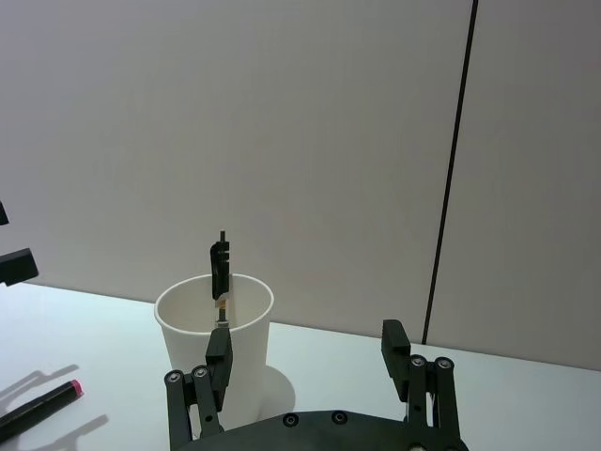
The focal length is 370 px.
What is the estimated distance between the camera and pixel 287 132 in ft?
1.185

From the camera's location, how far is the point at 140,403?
0.333 m

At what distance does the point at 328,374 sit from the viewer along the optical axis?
36.4cm

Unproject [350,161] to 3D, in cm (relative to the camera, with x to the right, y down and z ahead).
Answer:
(5.0, -6.2, 35.5)

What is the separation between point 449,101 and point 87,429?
41.5 cm

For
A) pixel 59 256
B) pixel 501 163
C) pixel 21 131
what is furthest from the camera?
pixel 59 256

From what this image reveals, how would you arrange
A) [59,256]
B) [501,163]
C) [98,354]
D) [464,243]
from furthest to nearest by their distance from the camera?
[59,256]
[98,354]
[464,243]
[501,163]

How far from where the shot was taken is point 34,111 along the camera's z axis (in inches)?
16.80

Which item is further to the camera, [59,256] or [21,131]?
[59,256]

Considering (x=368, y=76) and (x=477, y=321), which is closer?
(x=368, y=76)

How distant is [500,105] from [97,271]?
0.502 metres

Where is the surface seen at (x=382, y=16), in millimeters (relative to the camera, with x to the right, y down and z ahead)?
(70, -174, 304)

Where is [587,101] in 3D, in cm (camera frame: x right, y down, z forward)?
(22.6, -9.7, 28.7)

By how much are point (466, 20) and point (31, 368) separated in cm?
51.5

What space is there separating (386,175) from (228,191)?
6.58 inches

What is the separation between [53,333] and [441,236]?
0.439m

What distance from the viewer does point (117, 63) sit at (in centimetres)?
38.1

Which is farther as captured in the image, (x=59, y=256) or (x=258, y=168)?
(x=59, y=256)

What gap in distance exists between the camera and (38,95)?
0.418 meters

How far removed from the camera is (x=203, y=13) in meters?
0.342

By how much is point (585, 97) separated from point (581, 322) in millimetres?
211

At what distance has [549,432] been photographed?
29.8 cm

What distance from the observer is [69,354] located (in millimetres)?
389
